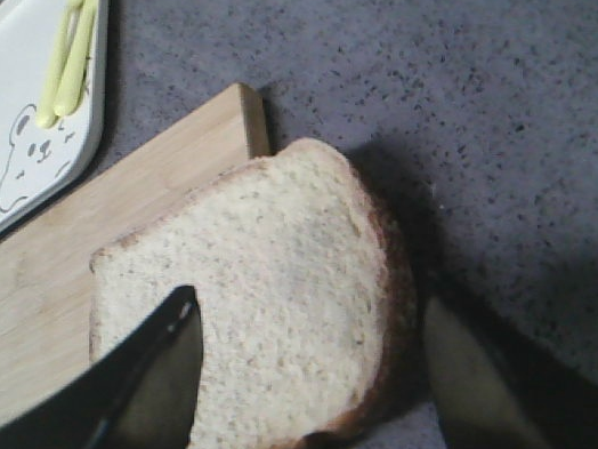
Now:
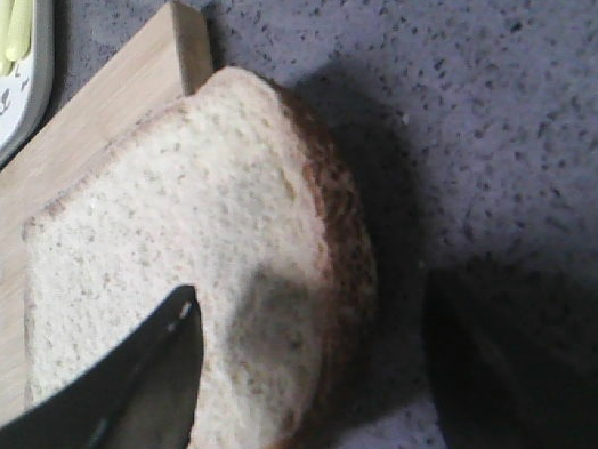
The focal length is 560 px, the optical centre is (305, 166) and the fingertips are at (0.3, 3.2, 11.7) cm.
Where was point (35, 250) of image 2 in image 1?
[104, 277]
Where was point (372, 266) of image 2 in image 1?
[414, 290]
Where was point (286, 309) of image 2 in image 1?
[351, 316]
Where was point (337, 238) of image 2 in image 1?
[393, 265]
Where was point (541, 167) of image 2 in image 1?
[537, 225]
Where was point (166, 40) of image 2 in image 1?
[233, 112]
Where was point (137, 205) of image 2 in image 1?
[216, 238]
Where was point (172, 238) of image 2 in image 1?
[250, 264]
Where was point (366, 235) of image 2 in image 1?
[409, 267]
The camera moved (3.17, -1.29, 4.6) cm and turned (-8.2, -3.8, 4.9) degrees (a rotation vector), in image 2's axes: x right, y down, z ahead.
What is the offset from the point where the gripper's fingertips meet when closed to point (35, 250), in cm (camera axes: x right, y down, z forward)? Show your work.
Match in image 1: (104, 277)
Lens distortion: small
Without the rotation = (104, 277) rotated by (8.2, 3.8, -4.9) degrees = (155, 209)
Parallax in x = 155 − 35 = 120 px
Pixels from centre = 155 − 305 = -150 px
Depth = (focal length × move right − pixels from centre × move ahead) ÷ parallax = (560 × 3.17 − (-150) × 4.6) ÷ 120 = (1775.2 − (-690)) ÷ 120 = 2465.2 ÷ 120 = 20.5 cm
Right of the camera = (x − centre x) × depth ÷ focal length = (35 − 305) × 20.5 ÷ 560 = -9.9 cm
Down from the camera = (y − centre y) × depth ÷ focal length = (250 − 166) × 20.5 ÷ 560 = 3.1 cm
Offset = (right, down, depth) − fingertips = (-9.9, 3.1, 20.5) − (0.3, 3.2, 11.7) = (-10.2, -0.1, 8.8) cm
Between the fingers? no
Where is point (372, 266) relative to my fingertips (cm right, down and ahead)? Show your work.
Match in image 1: (414, 290)
Lens distortion: small
Without the rotation = (414, 290) rotated by (8.2, 3.8, -4.9) degrees = (457, 198)
Parallax in x = 457 − 372 = 85 px
Pixels from centre = 457 − 305 = 152 px
Depth = (focal length × move right − pixels from centre × move ahead) ÷ parallax = (560 × 3.17 − 152 × 4.6) ÷ 85 = (1775.2 − 699.2) ÷ 85 = 1076 ÷ 85 = 12.7 cm
Right of the camera = (x − centre x) × depth ÷ focal length = (372 − 305) × 12.7 ÷ 560 = 1.5 cm
Down from the camera = (y − centre y) × depth ÷ focal length = (266 − 166) × 12.7 ÷ 560 = 2.3 cm
Offset = (right, down, depth) − fingertips = (1.5, 2.3, 12.7) − (0.3, 3.2, 11.7) = (1.2, -0.9, 1.0) cm
Between the fingers? maybe
